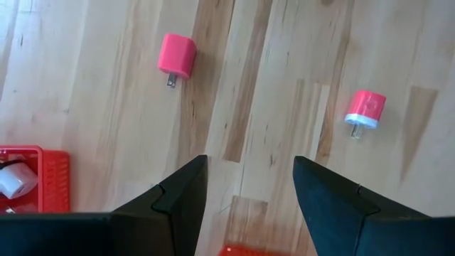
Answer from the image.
Which side of the fingers is the pink block at x=178, y=53 on, and how far over? (in cm) Roughly is fine.
Answer:
Left 7 cm.
Would a 10 cm advance of the TCP along its approach vector fall short of the pink block at x=178, y=53? Answer yes or no.
Answer:
Yes.
Along the hand's up/down axis, how far is the pink block at x=178, y=53 from the gripper's pointing line? (in cm) Roughly is fine.
Answer:
Up 5 cm.
